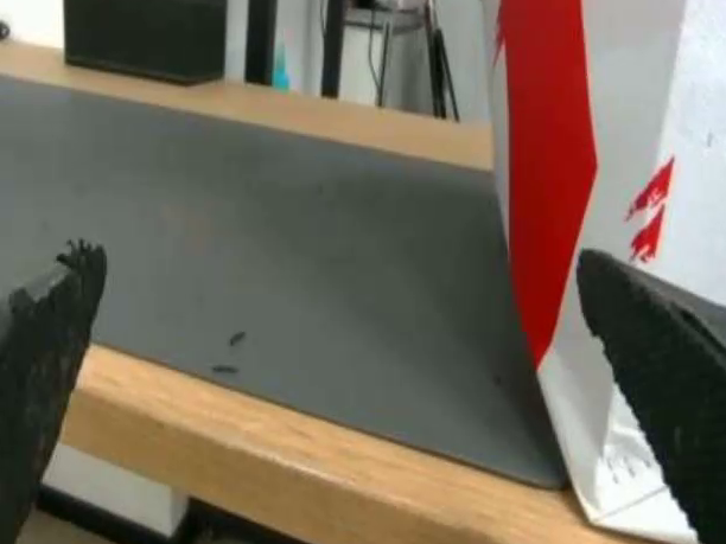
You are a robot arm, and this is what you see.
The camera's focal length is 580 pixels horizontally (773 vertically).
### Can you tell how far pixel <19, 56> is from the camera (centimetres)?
83.4 centimetres or so.

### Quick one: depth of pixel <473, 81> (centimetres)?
Around 289.5 centimetres.

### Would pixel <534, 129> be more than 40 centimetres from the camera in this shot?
No

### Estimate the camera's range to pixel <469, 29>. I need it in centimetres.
Somewhere near 284.2 centimetres.

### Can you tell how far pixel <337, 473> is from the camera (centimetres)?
19.2 centimetres from the camera.

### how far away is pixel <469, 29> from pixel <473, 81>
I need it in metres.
Around 0.189 metres.

